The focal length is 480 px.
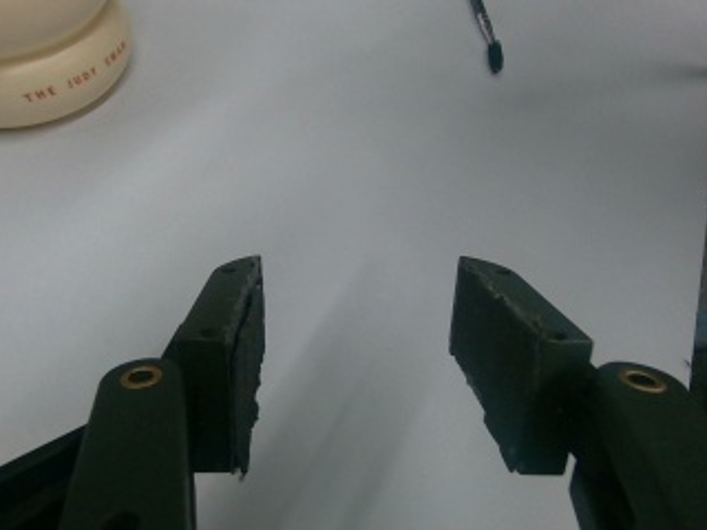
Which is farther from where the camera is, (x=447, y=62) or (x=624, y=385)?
(x=447, y=62)

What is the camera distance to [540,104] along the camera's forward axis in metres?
0.270

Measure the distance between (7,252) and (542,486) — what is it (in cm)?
20.6

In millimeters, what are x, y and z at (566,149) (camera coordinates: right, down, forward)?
(108, -59, 253)

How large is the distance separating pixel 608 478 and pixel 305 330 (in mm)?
121

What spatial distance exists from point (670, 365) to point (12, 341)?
0.241 metres

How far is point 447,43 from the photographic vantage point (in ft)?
0.946

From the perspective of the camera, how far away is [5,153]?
0.635 ft

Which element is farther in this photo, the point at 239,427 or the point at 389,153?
the point at 389,153

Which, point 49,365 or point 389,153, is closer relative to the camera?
point 49,365

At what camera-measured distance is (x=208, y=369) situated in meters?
0.072

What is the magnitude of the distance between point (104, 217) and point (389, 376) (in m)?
0.127

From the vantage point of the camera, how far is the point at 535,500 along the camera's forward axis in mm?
157

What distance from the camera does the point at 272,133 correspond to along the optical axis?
225 mm

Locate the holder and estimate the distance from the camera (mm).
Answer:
[5, 76], 177 mm

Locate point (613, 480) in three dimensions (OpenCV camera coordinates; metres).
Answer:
(0.033, 0.028, 0.064)

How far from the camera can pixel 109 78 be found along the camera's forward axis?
20.8 centimetres

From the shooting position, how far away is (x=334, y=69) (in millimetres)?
258
